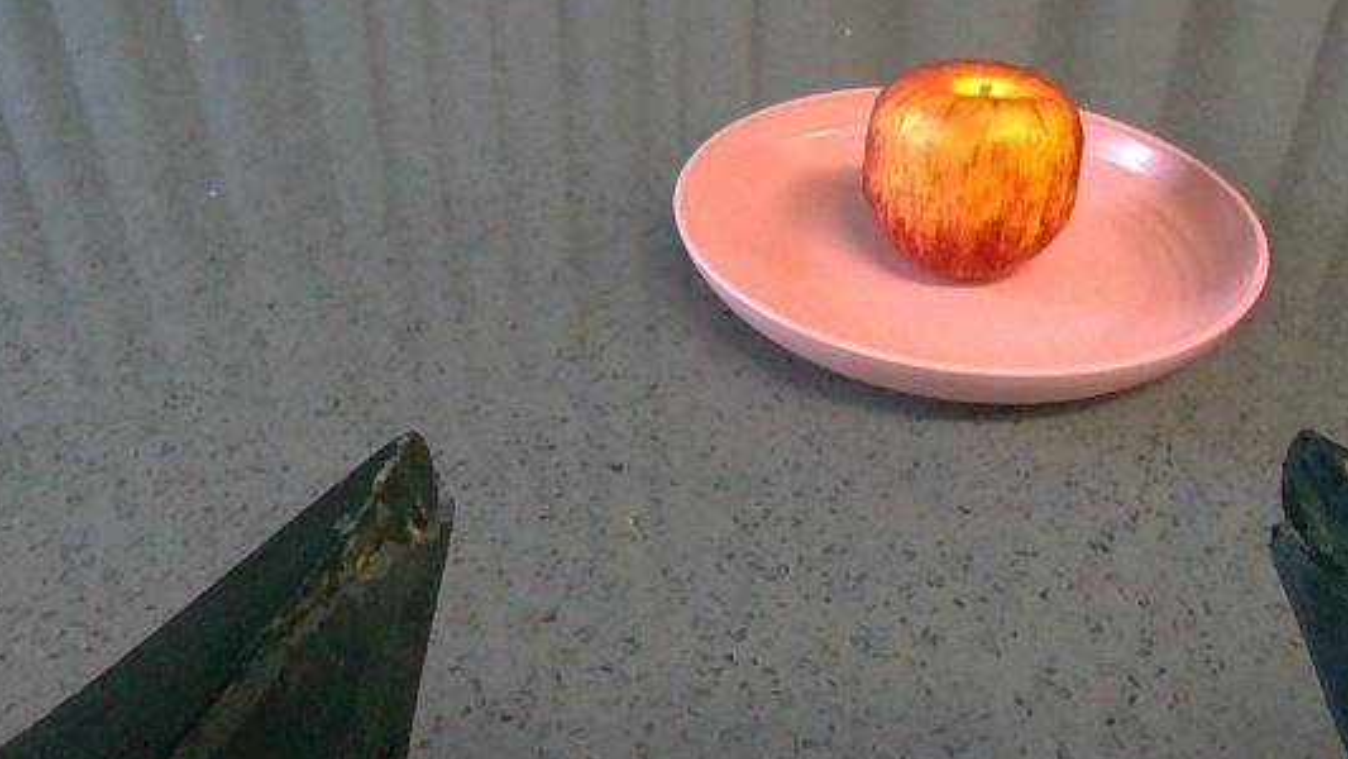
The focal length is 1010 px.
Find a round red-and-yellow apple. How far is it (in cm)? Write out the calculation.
Position in the image: (972, 142)
Endpoints: (957, 279), (984, 58)
Span in the image = √((984 − 957)² + (279 − 58)²) = 223 px
True span ≈ 6.9 cm
Distance from the camera = focal length × true span ÷ span in the image = 1010 × 6.9 ÷ 223 = 31.3 cm
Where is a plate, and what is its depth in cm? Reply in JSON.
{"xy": [1151, 271], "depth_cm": 33.1}
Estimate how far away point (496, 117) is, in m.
0.469
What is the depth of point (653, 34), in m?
0.573
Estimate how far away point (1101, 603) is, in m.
0.226
